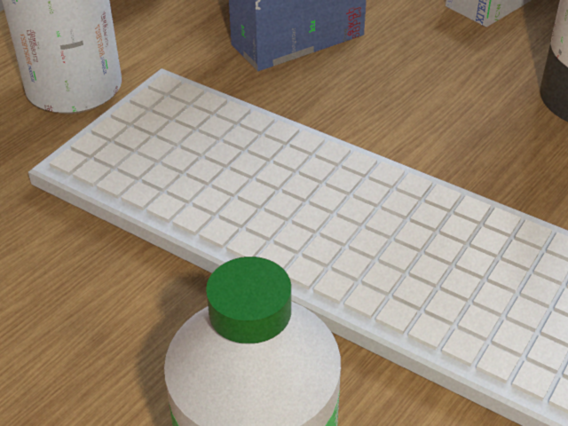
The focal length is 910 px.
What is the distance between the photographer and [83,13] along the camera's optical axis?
1.876 feet

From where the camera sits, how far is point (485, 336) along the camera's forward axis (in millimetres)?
461

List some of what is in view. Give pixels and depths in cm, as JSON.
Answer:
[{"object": "bottle", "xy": [253, 355], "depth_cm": 32.2}, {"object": "keyboard", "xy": [390, 256], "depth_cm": 50.2}]

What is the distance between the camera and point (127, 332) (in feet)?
1.599

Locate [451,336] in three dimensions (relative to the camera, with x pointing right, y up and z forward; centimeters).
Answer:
(8.5, -6.3, 46.1)

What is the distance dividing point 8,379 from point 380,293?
0.646ft

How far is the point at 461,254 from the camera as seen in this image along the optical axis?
19.96 inches

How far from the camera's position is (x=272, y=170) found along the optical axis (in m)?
0.554

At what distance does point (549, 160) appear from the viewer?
23.06 inches

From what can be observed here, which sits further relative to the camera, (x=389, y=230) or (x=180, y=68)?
(x=180, y=68)

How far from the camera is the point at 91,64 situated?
1.961 feet

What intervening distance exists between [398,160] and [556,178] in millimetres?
100

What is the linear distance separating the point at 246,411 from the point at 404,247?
0.675 ft

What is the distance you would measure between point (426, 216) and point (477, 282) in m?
0.056

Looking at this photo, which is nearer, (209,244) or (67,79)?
(209,244)

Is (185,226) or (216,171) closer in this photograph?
(185,226)

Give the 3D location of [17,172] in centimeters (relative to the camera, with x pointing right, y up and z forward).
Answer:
(-16.9, 2.6, 58.0)

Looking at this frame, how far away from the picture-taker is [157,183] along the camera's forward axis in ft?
1.794
